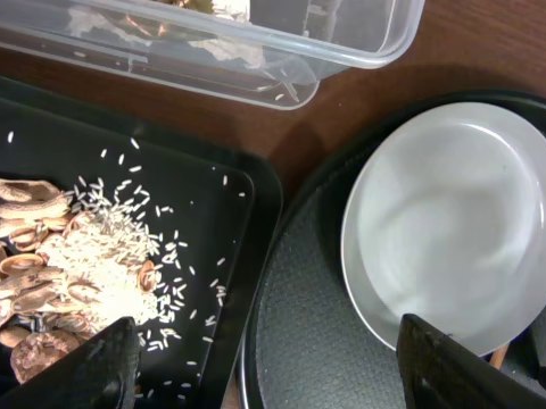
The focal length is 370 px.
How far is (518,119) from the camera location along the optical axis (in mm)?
273

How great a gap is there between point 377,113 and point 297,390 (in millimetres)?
210

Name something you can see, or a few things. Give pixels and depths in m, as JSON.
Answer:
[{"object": "black rectangular tray", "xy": [225, 205], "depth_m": 0.246}]

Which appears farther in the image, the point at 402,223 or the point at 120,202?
the point at 402,223

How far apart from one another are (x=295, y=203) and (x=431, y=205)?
0.345ft

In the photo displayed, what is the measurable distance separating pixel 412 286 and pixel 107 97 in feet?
0.814

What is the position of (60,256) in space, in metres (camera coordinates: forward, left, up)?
(0.217, 0.126, -0.031)

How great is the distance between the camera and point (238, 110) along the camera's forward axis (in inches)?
9.65

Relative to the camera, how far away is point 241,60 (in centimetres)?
22.1

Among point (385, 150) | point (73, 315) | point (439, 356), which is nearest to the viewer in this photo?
point (439, 356)

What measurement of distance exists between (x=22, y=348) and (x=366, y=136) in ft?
0.830

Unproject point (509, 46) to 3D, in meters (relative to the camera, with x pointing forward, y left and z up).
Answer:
(0.282, -0.182, 0.122)

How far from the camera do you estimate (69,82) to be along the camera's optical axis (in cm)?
22.1

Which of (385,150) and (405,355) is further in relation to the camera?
(385,150)

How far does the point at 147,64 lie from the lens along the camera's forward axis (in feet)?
0.728

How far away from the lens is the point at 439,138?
0.266 meters

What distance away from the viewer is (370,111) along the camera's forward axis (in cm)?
26.3

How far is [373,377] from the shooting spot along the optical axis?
28.1cm
